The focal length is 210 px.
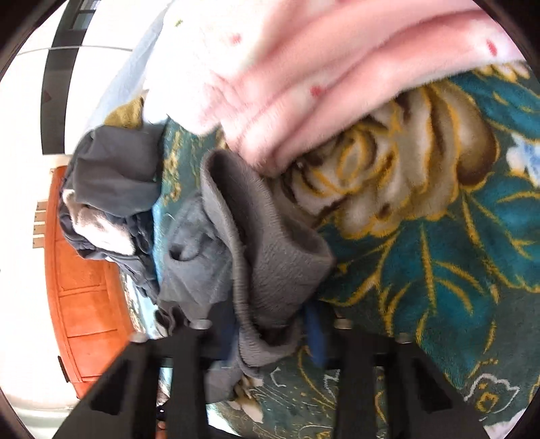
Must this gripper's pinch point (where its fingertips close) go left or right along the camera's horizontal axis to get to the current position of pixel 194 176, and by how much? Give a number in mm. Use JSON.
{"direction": "left", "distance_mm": 96}

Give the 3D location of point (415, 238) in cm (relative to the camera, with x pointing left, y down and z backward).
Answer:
(-7.3, 0.3, -8.6)

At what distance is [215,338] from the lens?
0.07 m

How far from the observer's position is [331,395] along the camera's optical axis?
0.396 ft

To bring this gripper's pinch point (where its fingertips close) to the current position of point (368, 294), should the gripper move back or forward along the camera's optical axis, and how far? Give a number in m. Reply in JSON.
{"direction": "back", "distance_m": 0.027}

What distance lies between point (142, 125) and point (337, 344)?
458 millimetres

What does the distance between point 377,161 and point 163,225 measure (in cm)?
35.9

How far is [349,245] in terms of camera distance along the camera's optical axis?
11.2 cm

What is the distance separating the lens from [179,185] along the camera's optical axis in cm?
28.8

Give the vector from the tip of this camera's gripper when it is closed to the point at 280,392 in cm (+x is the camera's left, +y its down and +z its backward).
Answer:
(-1.0, 12.4, -3.4)

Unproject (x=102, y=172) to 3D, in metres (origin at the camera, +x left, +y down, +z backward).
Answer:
(0.314, -0.112, -0.288)

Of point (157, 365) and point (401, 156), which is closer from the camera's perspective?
point (157, 365)

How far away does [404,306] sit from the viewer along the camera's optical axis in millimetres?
88

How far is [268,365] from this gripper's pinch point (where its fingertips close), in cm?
10.2

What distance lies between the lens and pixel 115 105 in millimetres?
548

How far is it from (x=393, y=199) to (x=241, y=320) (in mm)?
98

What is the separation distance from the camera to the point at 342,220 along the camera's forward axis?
0.11 metres

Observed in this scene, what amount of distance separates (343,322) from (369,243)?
0.153ft

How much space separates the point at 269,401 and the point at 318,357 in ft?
0.59

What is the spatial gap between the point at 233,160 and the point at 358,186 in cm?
6.9

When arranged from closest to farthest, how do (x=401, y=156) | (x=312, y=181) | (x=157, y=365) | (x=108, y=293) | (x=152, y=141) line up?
1. (x=157, y=365)
2. (x=401, y=156)
3. (x=312, y=181)
4. (x=152, y=141)
5. (x=108, y=293)

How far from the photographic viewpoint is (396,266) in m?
0.09

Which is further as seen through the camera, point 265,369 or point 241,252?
point 265,369

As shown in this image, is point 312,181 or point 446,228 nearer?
point 446,228

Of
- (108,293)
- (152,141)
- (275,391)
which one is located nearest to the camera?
(275,391)

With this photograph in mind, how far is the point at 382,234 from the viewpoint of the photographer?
9.9 cm

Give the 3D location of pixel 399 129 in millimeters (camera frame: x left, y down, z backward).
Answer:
(-69, -54, -85)
